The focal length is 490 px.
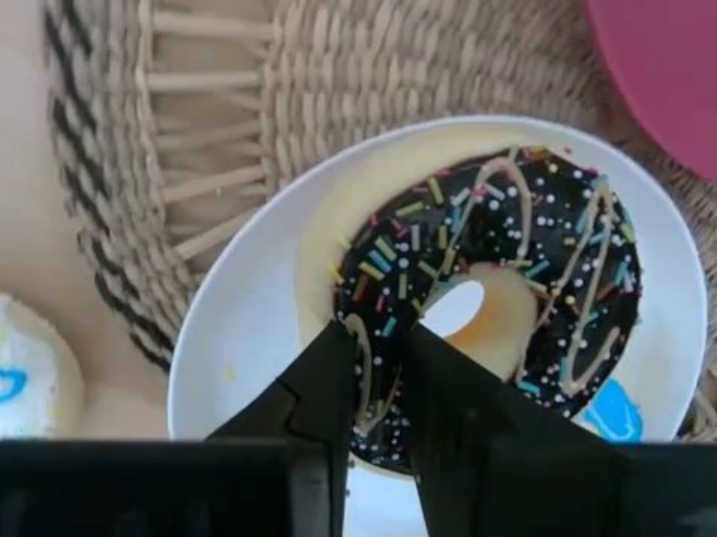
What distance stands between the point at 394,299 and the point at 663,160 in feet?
0.486

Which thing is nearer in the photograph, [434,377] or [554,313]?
[434,377]

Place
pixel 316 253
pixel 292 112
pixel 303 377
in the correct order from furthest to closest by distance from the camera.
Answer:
pixel 292 112
pixel 316 253
pixel 303 377

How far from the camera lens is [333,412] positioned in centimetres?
6.4

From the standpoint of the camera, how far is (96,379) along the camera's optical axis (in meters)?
0.173

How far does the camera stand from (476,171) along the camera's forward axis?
0.093 metres

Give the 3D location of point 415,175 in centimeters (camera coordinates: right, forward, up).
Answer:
(1.1, 9.4, 1.8)

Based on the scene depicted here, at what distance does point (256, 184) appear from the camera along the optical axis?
0.158m

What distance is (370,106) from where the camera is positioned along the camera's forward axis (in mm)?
156

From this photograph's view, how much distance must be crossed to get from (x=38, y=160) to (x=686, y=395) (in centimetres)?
24.7

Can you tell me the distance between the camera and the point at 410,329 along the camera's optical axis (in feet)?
0.320

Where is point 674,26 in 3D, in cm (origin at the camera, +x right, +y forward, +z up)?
(10.2, 16.0, 7.9)

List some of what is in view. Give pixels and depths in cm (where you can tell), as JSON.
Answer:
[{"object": "dark chocolate sprinkled ring donut", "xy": [514, 283]}, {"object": "round white plate", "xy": [237, 335], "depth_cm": 15.7}]

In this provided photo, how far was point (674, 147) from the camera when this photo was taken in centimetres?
15.9

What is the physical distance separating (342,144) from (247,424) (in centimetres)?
11.6

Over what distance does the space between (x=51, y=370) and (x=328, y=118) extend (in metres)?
0.118

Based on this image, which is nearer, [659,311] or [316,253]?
[316,253]

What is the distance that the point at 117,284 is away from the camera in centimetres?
15.7
